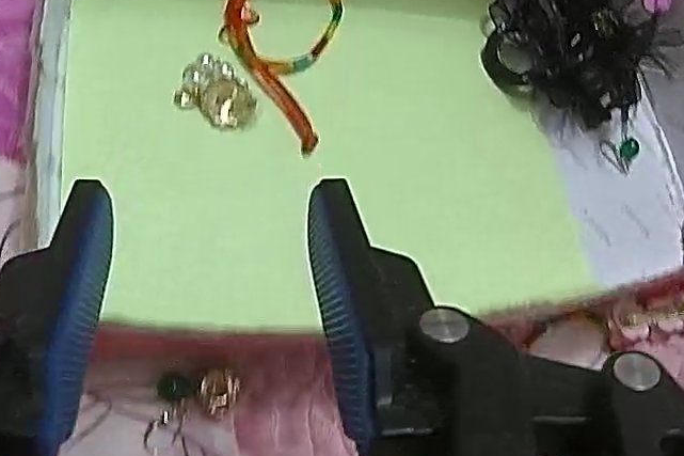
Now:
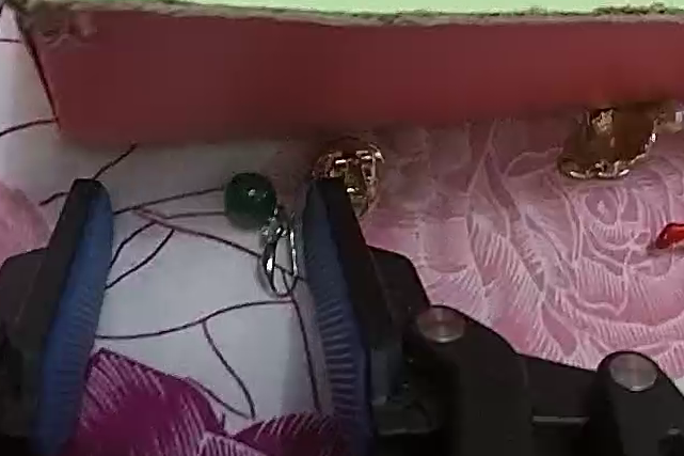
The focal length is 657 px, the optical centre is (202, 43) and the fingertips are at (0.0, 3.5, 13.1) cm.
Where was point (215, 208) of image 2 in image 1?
[140, 399]
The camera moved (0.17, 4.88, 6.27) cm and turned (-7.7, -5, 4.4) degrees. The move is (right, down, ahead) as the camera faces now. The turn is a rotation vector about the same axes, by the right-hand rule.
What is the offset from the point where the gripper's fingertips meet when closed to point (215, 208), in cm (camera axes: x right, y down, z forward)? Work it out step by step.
In image 1: (140, 399)
Lens distortion: too large to triangulate
Estimated depth ≈ 11.3 cm
Right of the camera = (x - centre x) · depth / focal length = (215 - 202) · 11.3 / 657 = 0.2 cm
Down from the camera = (y - centre y) · depth / focal length = (208 - 43) · 11.3 / 657 = 2.8 cm
Offset = (right, down, depth) - fingertips = (0.2, 2.8, 11.3) - (0.0, 3.5, 13.1) = (0.2, -0.7, -1.8) cm
Would the fingertips close on that exact spot? maybe
